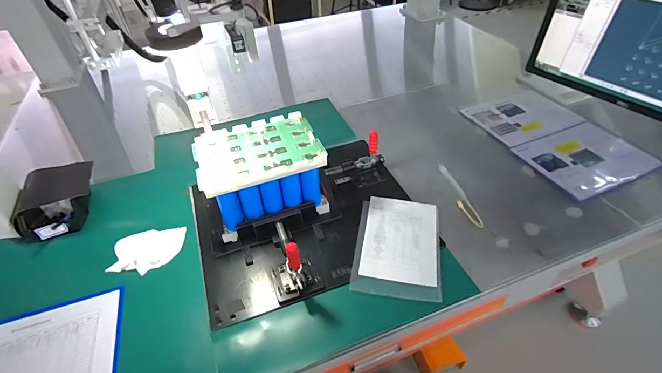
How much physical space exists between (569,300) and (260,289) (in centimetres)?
132.7

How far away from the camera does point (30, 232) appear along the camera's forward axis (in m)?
0.719

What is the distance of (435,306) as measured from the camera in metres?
0.617

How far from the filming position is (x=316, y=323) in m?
0.607

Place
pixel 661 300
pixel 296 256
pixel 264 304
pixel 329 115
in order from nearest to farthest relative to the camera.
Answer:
pixel 296 256 → pixel 264 304 → pixel 329 115 → pixel 661 300

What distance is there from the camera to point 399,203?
31.13 inches

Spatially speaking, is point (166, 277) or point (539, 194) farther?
point (539, 194)

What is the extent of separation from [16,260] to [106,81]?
107.5cm

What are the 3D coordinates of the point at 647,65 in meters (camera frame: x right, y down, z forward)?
(0.636, -0.244, 0.701)

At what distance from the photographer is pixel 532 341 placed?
1.541 meters

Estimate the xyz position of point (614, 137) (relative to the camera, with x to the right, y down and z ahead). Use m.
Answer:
(0.764, -0.133, 0.942)

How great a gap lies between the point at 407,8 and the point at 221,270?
152.3cm

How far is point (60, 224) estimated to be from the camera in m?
0.709

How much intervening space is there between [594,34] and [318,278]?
775 mm

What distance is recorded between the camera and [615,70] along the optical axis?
0.745 m

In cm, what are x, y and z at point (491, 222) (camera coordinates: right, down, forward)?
(34.4, 7.6, 74.9)

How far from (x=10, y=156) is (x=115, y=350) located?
0.918 m

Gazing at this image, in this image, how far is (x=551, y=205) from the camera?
0.781 meters

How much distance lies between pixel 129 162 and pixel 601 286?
211.1 cm

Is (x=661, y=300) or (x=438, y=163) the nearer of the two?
(x=438, y=163)

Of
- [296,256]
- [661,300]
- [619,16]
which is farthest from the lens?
[661,300]

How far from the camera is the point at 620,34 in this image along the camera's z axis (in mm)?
712

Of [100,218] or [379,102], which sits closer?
[100,218]
